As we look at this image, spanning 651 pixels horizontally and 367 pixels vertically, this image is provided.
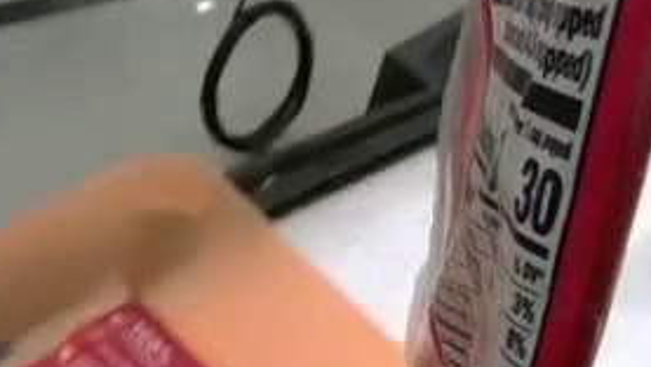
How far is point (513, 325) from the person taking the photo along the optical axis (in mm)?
75

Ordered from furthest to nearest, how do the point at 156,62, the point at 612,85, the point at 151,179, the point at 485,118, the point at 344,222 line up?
the point at 156,62, the point at 344,222, the point at 151,179, the point at 485,118, the point at 612,85

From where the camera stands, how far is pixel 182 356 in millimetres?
234

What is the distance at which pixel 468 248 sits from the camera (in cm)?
10.1

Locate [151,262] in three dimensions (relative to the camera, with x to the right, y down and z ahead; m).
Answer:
(-0.055, 0.026, 0.252)

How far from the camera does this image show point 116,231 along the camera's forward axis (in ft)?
0.810

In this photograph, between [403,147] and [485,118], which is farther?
[403,147]

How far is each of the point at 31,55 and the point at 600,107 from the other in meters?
1.742

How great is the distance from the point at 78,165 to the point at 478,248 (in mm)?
1484

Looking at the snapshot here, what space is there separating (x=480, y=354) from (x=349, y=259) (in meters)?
0.235

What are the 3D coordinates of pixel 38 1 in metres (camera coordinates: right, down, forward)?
(-0.611, -0.387, 1.811)

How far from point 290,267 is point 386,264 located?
0.322ft

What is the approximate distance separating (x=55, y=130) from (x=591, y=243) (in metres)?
1.579

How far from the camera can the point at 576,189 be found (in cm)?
6.6

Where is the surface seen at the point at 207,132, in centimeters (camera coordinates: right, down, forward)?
(-23.1, -9.7, 162.0)

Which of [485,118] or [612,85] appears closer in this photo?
[612,85]

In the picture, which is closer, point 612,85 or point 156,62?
point 612,85

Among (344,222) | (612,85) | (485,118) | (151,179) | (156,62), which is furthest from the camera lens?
(156,62)

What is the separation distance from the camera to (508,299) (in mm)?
77

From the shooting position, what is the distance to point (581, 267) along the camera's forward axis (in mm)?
66

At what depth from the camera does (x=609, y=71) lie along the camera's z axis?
2.47 inches

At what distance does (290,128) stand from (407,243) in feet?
4.420

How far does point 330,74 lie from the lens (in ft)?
6.051
